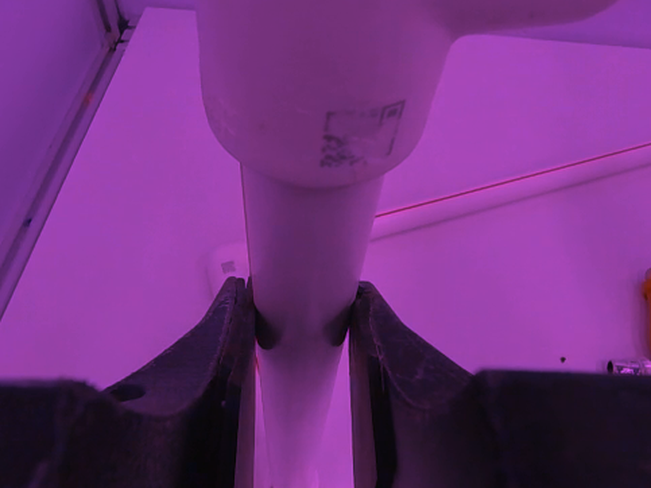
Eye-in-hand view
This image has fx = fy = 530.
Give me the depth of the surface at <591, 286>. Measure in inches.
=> 18.5 inches
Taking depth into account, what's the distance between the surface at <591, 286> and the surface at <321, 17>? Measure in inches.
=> 18.8 inches
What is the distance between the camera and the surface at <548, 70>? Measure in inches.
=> 25.1 inches
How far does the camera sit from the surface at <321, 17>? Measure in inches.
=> 2.4 inches
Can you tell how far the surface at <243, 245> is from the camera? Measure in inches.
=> 18.7 inches
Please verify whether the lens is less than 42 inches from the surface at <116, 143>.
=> yes
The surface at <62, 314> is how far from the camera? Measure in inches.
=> 17.0 inches
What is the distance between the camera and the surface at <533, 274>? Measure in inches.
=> 18.7 inches
